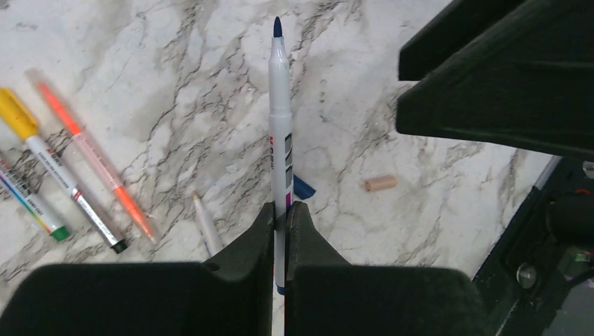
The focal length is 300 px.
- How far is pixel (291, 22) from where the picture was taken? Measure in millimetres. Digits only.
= 288
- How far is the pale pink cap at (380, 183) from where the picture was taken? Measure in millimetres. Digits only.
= 300
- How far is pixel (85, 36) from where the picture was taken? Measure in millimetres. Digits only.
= 234
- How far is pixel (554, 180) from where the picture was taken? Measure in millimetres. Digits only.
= 383
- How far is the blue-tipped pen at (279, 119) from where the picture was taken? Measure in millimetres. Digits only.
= 123
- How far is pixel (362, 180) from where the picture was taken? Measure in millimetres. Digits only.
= 303
